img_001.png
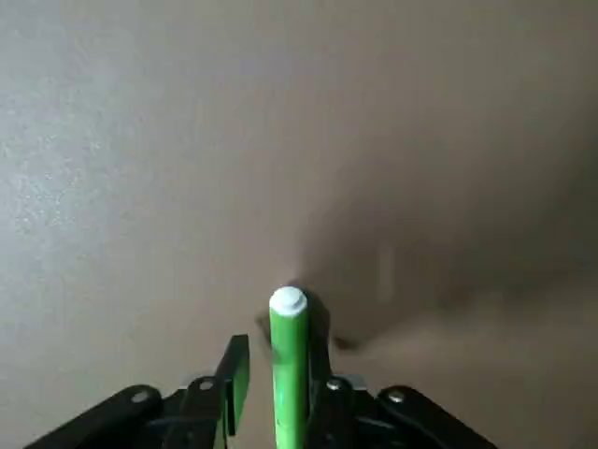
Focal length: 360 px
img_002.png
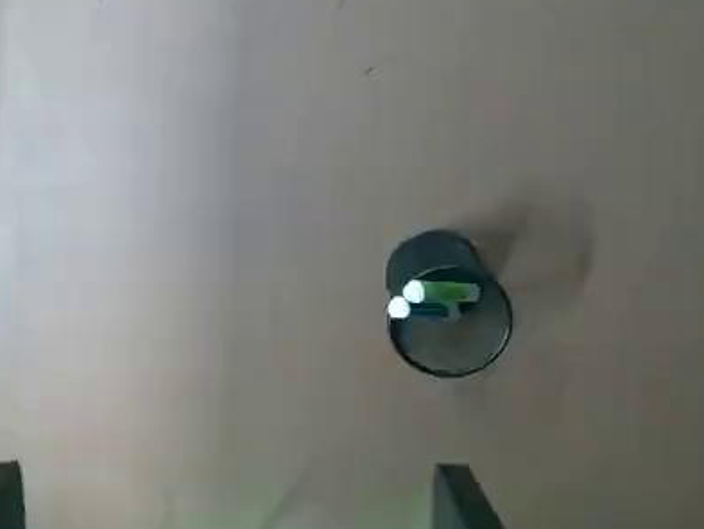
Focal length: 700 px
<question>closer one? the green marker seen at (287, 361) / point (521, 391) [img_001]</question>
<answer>The green marker seen at (287, 361)</answer>
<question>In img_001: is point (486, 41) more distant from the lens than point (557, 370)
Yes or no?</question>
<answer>No</answer>
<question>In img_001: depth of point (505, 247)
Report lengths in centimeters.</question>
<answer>13.8cm</answer>
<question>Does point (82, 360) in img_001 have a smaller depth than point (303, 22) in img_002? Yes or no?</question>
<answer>Yes</answer>
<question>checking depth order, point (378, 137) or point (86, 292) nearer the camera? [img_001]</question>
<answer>Point (378, 137)</answer>
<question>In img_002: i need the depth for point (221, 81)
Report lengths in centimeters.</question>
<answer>55.3cm</answer>
